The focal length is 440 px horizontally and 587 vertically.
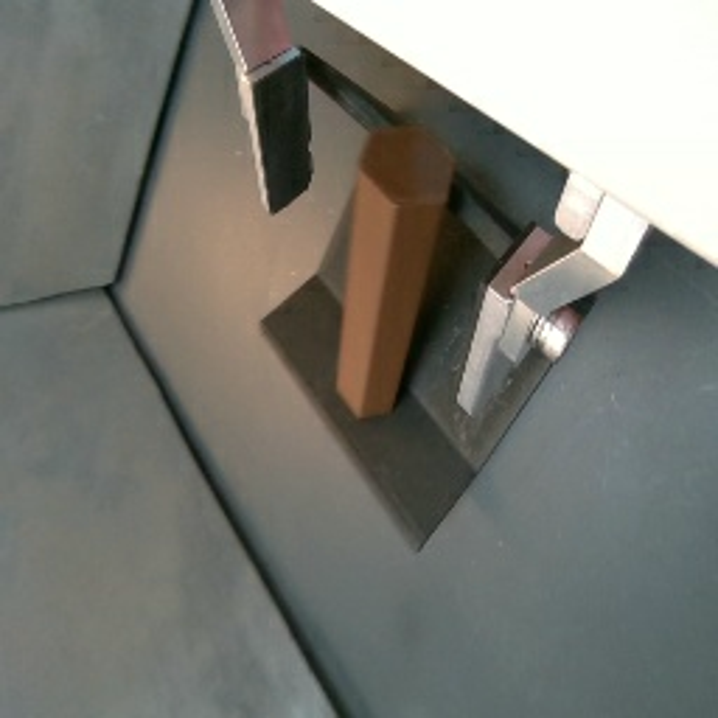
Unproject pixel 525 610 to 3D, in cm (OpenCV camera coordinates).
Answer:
(8.2, 8.9, 20.5)

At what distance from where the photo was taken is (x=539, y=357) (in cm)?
18.7

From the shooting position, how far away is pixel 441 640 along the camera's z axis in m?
0.230

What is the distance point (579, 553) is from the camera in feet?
0.624

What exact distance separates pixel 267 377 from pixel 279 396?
0.013 m

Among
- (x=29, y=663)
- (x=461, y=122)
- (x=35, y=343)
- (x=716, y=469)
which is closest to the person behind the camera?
(x=716, y=469)

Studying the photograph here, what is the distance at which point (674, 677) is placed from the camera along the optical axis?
0.571 feet

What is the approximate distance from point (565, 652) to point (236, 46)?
22.5 centimetres

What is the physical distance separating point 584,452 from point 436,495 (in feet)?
0.213

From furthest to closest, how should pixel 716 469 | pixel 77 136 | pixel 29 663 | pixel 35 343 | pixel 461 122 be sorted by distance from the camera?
pixel 35 343 > pixel 77 136 > pixel 29 663 > pixel 461 122 > pixel 716 469

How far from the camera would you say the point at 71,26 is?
293 millimetres

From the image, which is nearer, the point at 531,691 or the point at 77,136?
the point at 531,691

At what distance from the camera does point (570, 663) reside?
195 millimetres

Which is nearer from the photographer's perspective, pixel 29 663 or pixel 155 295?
pixel 29 663

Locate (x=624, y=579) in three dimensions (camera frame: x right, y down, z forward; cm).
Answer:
(11.4, 6.9, 18.1)

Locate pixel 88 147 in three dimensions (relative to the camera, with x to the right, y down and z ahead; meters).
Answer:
(-0.197, -0.119, 0.324)

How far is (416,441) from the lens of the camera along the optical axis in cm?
21.1

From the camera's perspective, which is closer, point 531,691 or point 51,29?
point 531,691

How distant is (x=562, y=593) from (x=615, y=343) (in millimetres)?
87

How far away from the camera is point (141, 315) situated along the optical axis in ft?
1.182

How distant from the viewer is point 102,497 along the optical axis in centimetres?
31.3

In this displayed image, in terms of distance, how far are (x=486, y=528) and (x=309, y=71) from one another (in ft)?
0.566
